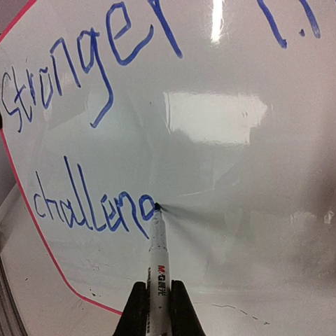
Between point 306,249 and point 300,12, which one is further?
point 306,249

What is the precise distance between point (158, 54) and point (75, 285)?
263 mm

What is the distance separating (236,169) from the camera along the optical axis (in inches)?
4.39

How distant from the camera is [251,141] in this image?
103 millimetres

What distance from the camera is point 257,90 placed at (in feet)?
0.308

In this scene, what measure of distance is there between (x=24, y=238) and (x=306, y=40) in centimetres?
52.8

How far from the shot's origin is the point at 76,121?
0.493ft

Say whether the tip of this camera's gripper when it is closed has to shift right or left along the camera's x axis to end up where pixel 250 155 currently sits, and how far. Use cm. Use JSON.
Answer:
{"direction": "right", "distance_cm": 3.8}

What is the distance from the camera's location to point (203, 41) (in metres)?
0.096

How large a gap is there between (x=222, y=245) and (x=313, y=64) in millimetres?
104

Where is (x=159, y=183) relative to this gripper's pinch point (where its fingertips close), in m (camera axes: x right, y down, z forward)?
(-0.004, -0.043, 0.042)

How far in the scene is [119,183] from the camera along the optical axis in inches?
5.94

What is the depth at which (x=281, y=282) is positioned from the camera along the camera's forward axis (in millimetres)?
120

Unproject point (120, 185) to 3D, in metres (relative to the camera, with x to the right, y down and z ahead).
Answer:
(-0.030, 0.011, 0.151)

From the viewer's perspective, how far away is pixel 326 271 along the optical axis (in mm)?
104

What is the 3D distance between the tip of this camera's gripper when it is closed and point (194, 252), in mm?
52

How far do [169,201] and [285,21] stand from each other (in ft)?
0.358

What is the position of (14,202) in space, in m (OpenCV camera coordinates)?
(-0.388, 0.086, 0.524)

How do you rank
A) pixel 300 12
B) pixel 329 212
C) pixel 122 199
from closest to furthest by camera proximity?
pixel 300 12 < pixel 329 212 < pixel 122 199

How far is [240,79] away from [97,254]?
6.97 inches

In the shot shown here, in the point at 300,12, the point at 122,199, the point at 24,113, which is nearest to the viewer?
the point at 300,12

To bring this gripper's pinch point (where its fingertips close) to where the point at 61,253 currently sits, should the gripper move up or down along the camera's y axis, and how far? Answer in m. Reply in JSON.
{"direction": "down", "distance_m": 0.041}

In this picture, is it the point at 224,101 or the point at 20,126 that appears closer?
the point at 224,101

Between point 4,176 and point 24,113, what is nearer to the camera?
point 24,113

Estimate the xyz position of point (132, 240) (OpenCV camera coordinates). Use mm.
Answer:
(-25, 52, 166)

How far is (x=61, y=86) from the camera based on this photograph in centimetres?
14.6

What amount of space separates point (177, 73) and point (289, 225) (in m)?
0.092
